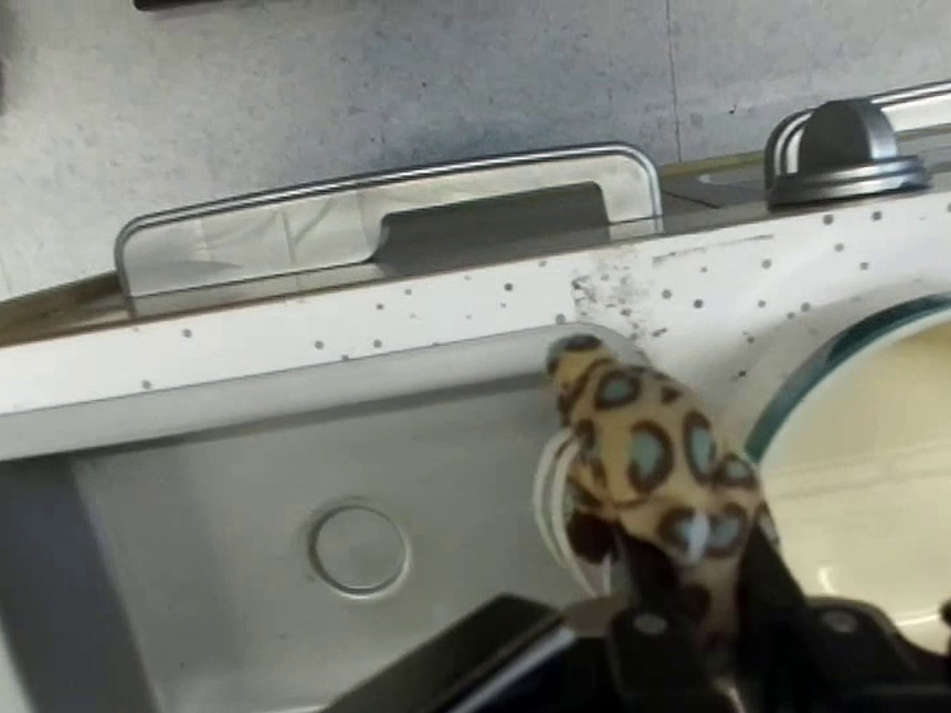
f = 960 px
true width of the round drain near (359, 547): 4cm
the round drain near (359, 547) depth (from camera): 41cm
